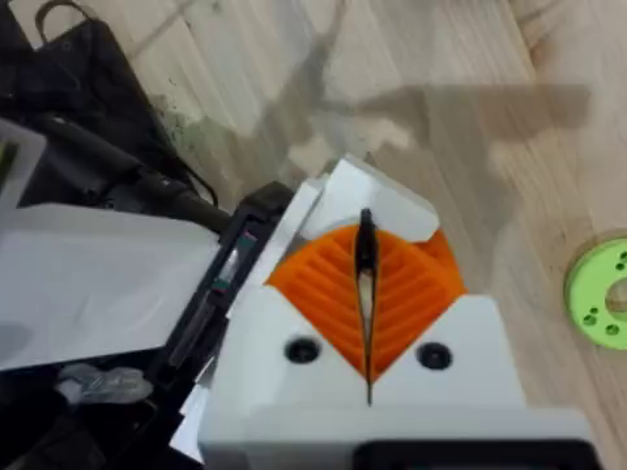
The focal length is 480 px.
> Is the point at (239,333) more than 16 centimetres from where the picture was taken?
no
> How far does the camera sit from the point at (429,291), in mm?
135 millimetres
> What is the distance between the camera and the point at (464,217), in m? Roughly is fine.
0.38 metres
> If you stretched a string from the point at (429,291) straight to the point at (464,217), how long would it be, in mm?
259 millimetres
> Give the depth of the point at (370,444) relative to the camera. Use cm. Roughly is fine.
9 centimetres
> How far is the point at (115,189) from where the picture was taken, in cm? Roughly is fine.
22 centimetres
